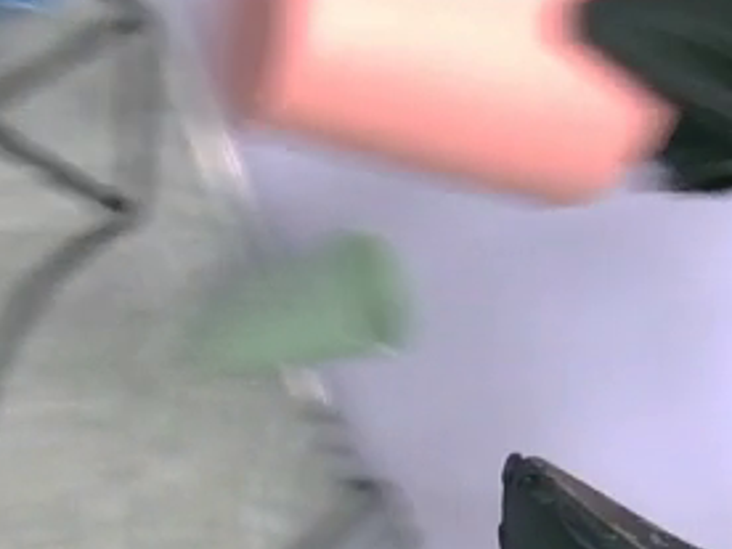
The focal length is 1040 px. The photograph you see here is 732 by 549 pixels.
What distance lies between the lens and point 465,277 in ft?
2.70

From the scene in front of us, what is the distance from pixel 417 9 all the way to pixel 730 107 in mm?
104

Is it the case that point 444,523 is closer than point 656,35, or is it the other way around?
point 656,35

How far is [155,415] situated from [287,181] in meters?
0.27

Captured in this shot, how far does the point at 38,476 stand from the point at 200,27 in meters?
0.43

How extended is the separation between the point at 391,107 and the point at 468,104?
0.02 metres

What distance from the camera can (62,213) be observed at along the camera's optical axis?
0.64m

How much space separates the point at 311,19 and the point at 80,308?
1.255 feet

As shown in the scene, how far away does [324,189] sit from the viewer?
853 mm

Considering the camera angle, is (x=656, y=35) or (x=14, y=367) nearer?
(x=656, y=35)

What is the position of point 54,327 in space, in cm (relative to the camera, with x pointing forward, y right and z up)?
(60.7, -18.7, -3.2)

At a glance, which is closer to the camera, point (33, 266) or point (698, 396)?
point (33, 266)

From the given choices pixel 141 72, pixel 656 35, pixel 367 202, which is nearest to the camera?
pixel 656 35

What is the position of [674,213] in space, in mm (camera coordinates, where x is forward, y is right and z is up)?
(754, 212, 41)

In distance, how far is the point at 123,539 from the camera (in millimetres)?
607

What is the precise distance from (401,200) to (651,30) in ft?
1.62

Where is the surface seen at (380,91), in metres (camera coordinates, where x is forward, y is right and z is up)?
(0.314, 0.004, 0.054)

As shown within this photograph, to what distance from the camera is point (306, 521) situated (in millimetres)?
782

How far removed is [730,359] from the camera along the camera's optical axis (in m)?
0.76

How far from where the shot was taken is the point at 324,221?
0.86 m

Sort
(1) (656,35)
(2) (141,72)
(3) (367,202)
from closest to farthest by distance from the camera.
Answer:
1. (1) (656,35)
2. (2) (141,72)
3. (3) (367,202)

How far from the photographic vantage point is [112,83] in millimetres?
728

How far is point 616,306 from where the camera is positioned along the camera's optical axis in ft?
2.58
